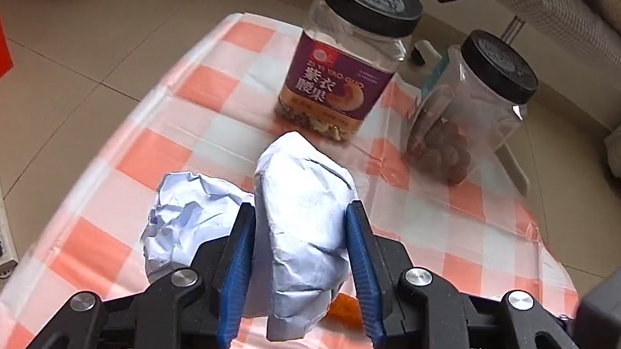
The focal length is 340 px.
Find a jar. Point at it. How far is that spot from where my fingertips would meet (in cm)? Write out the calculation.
Where the fingertips would meet: at (301, 218), depth: about 13.1 cm
Jar: at (353, 45), depth: about 28.6 cm
Ahead = object depth - fingertip depth = 28.6 - 13.1 = 15.5 cm
Right of the fingertips: about 4.4 cm
Down from the fingertips: about -10.6 cm
Distance = sqrt(ahead^2 + right^2 + down^2) = sqrt(15.5^2 + 4.4^2 + (-10.6)^2) = 19.3 cm
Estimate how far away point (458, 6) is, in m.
1.09
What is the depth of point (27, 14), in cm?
74.0
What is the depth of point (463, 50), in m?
0.31
